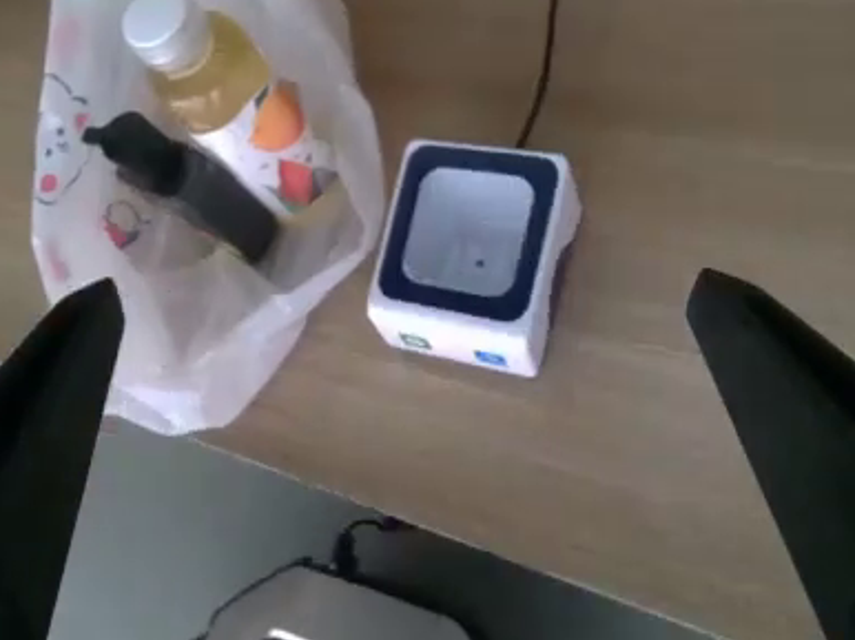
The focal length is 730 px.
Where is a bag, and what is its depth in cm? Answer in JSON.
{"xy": [105, 242], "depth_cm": 46.8}
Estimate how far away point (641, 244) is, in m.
0.414
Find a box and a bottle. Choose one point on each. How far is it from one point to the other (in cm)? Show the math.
Box: at (483, 220), depth ≈ 38.7 cm
Bottle: at (218, 85), depth ≈ 37.9 cm
Offset in the image plane ≈ 15.7 cm
Depth offset = 38.7 - 37.9 = 0.8 cm
Straight-line distance = √(offset in the image plane² + depth offset²) = √(15.7² + 0.8²) = 15.7 cm
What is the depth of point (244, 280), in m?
0.487
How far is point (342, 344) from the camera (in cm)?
46.1
